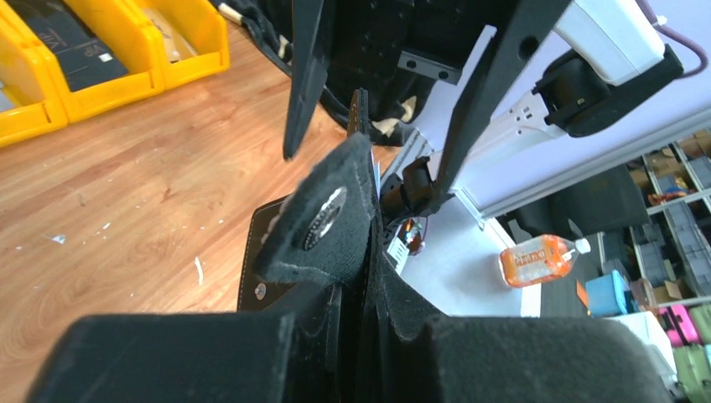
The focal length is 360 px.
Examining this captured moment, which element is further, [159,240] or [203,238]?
[203,238]

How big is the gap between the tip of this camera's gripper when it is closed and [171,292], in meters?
0.334

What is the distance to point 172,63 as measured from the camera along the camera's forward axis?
0.502m

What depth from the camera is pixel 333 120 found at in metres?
0.713

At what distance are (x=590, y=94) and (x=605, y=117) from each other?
0.032 meters

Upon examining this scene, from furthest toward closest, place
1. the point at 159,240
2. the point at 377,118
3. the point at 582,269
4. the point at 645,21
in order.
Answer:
the point at 582,269, the point at 377,118, the point at 159,240, the point at 645,21

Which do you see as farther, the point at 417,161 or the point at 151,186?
the point at 417,161

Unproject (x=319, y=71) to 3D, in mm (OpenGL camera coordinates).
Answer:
(-21, 65, -176)

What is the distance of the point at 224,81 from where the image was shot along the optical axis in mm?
569

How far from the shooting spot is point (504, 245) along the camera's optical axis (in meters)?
1.006

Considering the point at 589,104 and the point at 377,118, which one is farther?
the point at 377,118

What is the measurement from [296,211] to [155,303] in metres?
0.388

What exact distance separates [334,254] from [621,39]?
374mm

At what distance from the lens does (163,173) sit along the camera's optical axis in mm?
445

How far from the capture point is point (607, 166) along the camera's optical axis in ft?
2.559

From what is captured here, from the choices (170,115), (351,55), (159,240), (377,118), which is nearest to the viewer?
(351,55)

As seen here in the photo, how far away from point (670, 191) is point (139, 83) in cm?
560.3

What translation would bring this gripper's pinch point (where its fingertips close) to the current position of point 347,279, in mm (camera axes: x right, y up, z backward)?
(-3, -2, 48)

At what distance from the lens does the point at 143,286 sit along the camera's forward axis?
382 mm

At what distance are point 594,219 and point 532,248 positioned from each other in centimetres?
187.4

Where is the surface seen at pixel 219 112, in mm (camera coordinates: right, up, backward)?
(-212, 137, -537)

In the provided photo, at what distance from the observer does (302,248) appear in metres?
0.077

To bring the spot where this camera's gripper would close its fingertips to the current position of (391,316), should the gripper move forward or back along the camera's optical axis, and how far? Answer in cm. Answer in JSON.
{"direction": "back", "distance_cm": 7.2}

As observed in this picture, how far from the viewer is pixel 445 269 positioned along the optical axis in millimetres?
771

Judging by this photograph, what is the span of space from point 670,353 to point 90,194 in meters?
4.117

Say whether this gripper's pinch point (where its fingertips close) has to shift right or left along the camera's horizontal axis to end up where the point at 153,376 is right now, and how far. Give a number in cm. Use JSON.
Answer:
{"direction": "left", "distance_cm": 1.7}

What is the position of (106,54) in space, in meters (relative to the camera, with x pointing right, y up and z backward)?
(-0.303, 0.178, -0.424)
